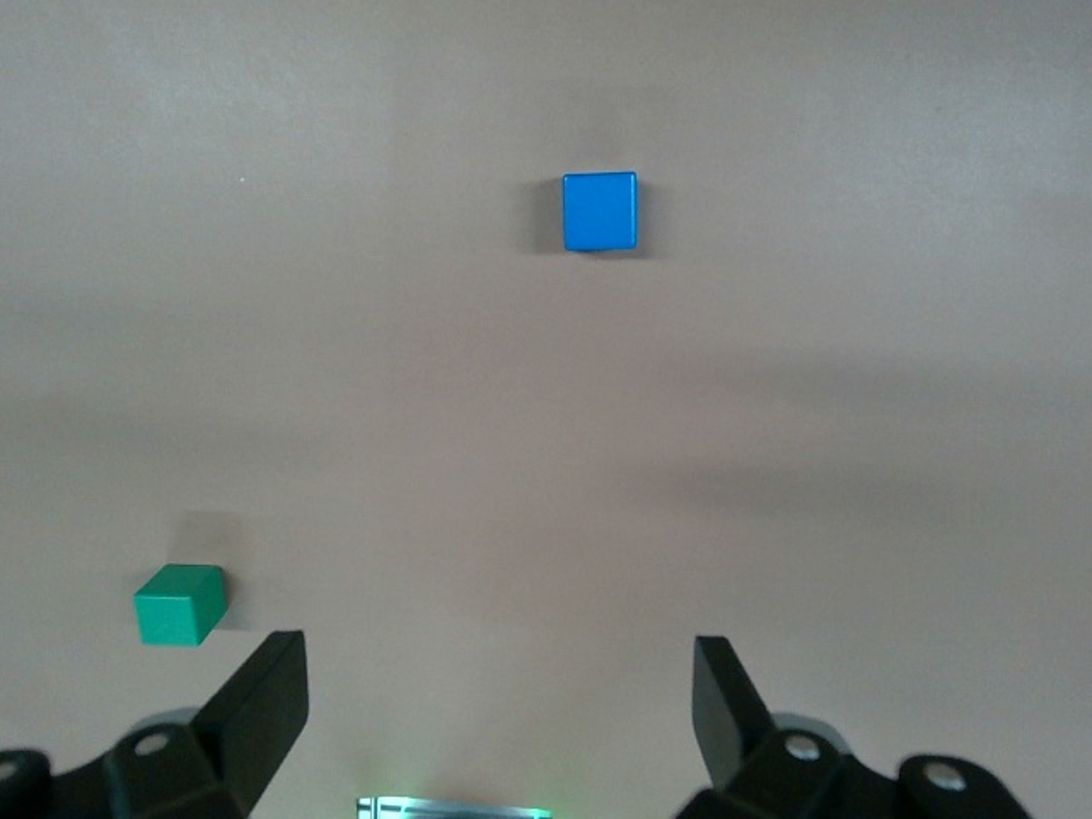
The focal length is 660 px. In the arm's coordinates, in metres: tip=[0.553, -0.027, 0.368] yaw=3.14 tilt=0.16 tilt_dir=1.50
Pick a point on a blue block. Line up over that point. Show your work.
Blue block: at (598, 200)
Going straight down, the gripper lands at: (536, 359)
Offset right in the image ~ 0.044 m
Offset up in the image ~ 0.118 m
Image right, in the arm's axes = (cos(yaw), sin(yaw)) = (cos(3.14), sin(3.14)) = (-1.000, 0.002)
Image up, in the arm's axes = (-sin(yaw), cos(yaw)) = (-0.002, -1.000)
Move = offset right * image right + offset up * image up = 0.044 * (-1.000, 0.002) + 0.118 * (-0.002, -1.000) = (-0.044, -0.118) m
New position = tip + move = (0.553, -0.027) + (-0.044, -0.118) = (0.509, -0.145) m
Length of the move = sqrt((-0.044)**2 + (-0.118)**2) = 0.126 m
Lined up to begin with (within 0.02 m)? 0.126 >= 0.02, so no
